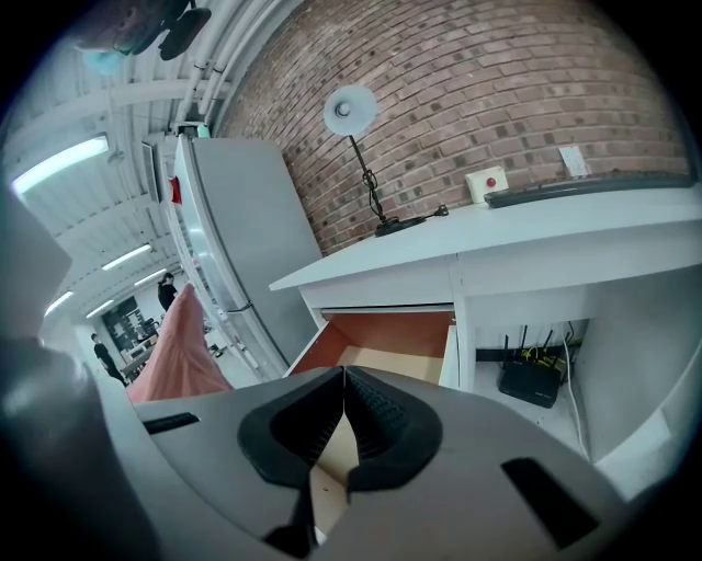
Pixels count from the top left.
From where this photo was taken, how far away is pixel column 249, row 355?
a) 93 centimetres b) 43 centimetres
a
From where this photo was taken, how far away is pixel column 299, row 266?
a) 81 centimetres b) 129 centimetres
a
From where this photo was taken, how far away is pixel column 442, row 256?
a) 17 centimetres b) 27 centimetres
a
From where this photo was taken, how far away is pixel column 393, row 279?
a) 33 centimetres b) 22 centimetres
b
From where this photo was taken, how far away is pixel column 476, row 294?
a) 10 centimetres b) 17 centimetres c) 3 centimetres d) 5 centimetres
b
